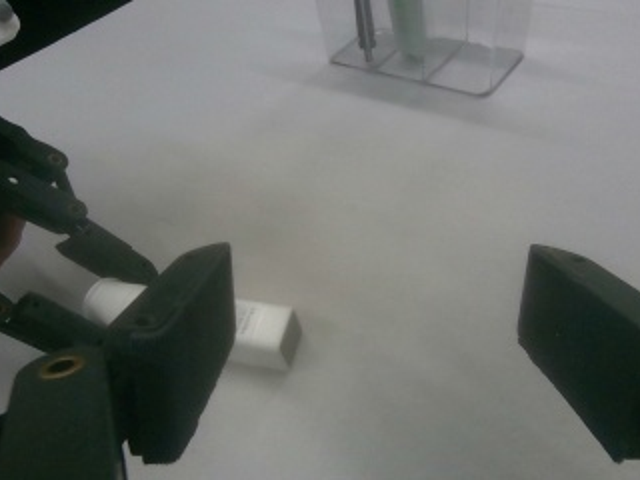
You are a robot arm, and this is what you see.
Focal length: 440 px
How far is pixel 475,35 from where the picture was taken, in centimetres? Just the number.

23.3

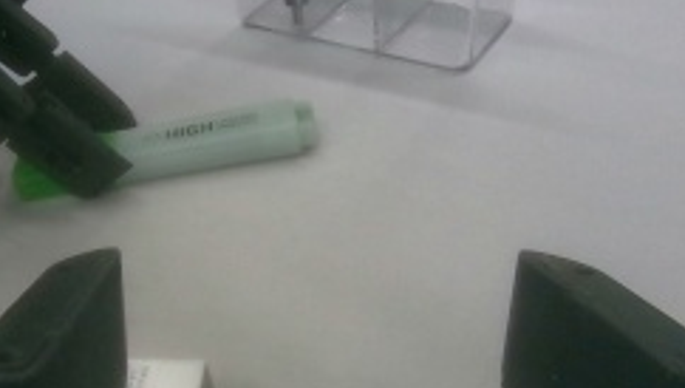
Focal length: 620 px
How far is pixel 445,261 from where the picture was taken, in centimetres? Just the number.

20.1

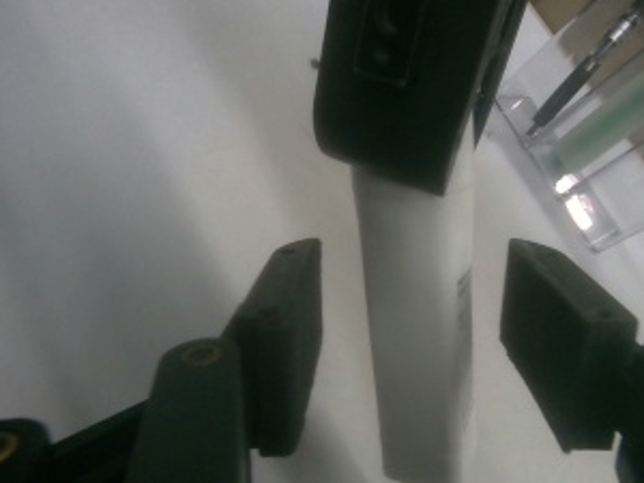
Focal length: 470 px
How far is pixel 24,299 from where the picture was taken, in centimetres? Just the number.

12.1

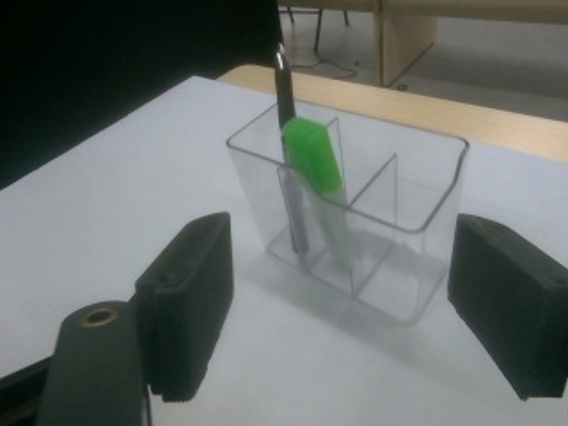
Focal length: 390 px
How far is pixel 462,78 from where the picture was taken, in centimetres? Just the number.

175.5

